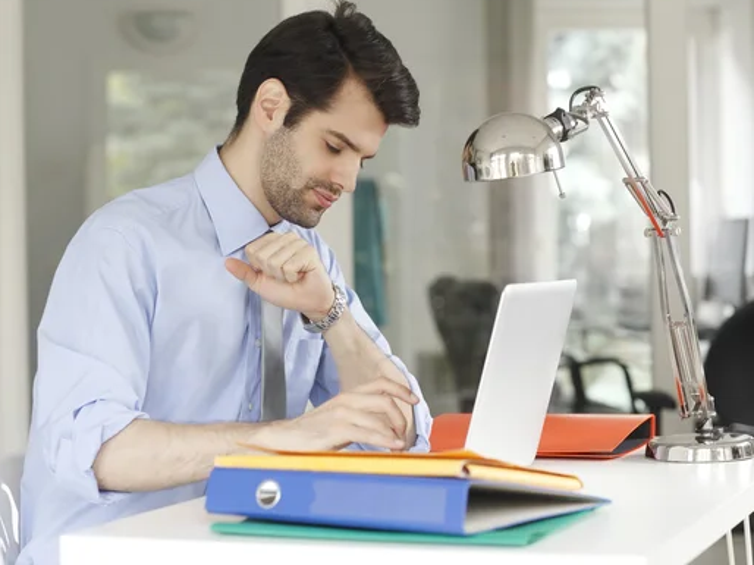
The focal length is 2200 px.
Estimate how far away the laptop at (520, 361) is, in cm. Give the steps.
Edges: (544, 281), (501, 460)
Actual span ≈ 26.8 cm
Apparent span = sqrt((544 - 501)^2 + (460 - 281)^2) = 184 px
Distance from the camera = focal length * actual span / apparent span = 2200 * 26.8 / 184 = 320.4 cm
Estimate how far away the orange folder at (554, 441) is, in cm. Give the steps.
Edges: (430, 436), (653, 436)
Actual span ≈ 36.1 cm
Apparent span = 653 - 430 = 223 px
Distance from the camera = focal length * actual span / apparent span = 2200 * 36.1 / 223 = 356.1 cm
